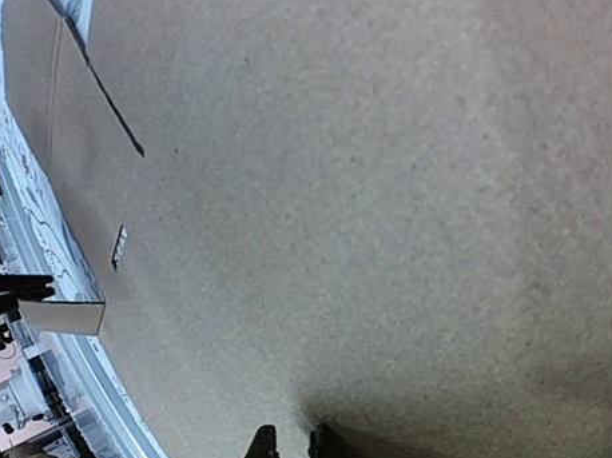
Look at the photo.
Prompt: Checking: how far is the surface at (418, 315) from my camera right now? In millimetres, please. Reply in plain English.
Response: Looking through the camera, the surface at (418, 315) is about 66 millimetres away.

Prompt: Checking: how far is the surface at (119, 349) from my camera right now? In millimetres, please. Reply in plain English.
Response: Looking through the camera, the surface at (119, 349) is about 202 millimetres away.

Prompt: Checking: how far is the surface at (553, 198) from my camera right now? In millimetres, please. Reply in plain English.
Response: Looking through the camera, the surface at (553, 198) is about 46 millimetres away.

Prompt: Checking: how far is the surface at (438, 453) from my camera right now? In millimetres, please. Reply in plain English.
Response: Looking through the camera, the surface at (438, 453) is about 73 millimetres away.

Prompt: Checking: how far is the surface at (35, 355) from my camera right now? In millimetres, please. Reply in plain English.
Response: Looking through the camera, the surface at (35, 355) is about 719 millimetres away.

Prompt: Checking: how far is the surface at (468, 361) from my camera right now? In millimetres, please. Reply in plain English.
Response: Looking through the camera, the surface at (468, 361) is about 62 millimetres away.

